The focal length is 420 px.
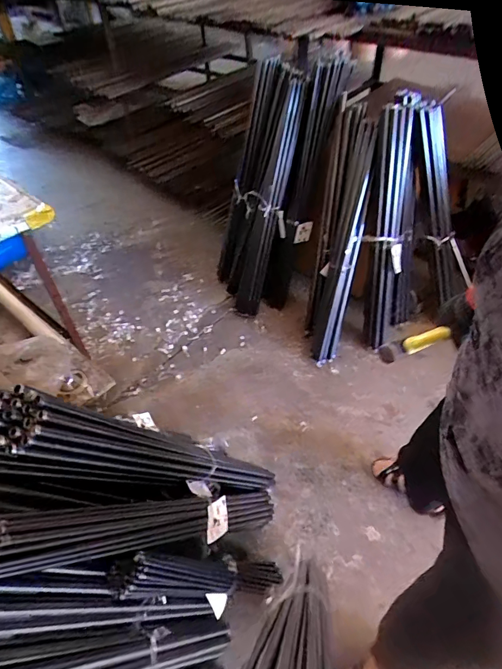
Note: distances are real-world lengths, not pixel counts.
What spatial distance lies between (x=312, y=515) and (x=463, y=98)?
5.731ft

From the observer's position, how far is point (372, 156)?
4.470 feet

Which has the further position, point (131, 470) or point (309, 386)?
point (309, 386)

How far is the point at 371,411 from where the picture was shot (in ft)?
4.73

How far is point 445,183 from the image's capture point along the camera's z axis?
4.689 ft

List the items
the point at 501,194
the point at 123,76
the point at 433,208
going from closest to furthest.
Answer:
the point at 433,208
the point at 501,194
the point at 123,76

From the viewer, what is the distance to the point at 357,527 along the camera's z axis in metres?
1.20

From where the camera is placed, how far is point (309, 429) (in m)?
1.41

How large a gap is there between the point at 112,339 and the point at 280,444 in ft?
2.71

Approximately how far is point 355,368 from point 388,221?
0.54 metres

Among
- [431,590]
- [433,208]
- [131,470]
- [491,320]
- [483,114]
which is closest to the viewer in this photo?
[491,320]

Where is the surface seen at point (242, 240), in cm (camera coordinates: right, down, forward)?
(-3.7, -39.4, 173.9)

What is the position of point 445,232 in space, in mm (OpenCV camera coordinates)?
(691, -364, 1481)

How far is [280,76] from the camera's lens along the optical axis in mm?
1489

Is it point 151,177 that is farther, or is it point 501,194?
point 151,177

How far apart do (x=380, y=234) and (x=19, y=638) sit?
137.3cm

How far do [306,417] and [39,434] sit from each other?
102.0 cm

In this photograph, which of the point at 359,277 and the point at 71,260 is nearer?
the point at 359,277

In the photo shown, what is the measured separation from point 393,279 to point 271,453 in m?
0.77

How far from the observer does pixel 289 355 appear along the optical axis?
5.387 ft

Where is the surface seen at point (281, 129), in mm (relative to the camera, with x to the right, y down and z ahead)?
(115, -769, 1560)

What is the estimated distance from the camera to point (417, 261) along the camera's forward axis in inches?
62.31

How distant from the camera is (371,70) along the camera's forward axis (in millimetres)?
2190
